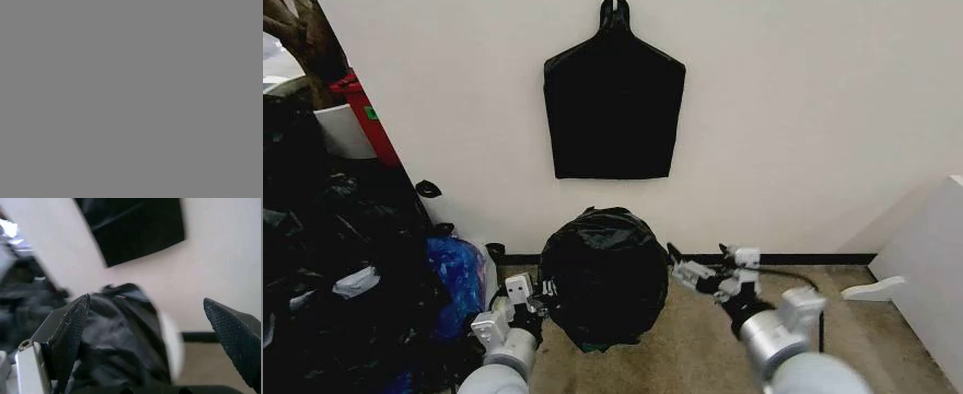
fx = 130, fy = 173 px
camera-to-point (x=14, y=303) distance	24.9 inches.
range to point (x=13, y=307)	24.5 inches.
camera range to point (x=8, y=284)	28.2 inches.
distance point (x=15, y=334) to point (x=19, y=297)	5.9 inches.
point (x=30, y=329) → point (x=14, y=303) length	5.2 inches.
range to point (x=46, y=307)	27.0 inches.
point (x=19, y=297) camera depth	25.7 inches.
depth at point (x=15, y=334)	22.7 inches.
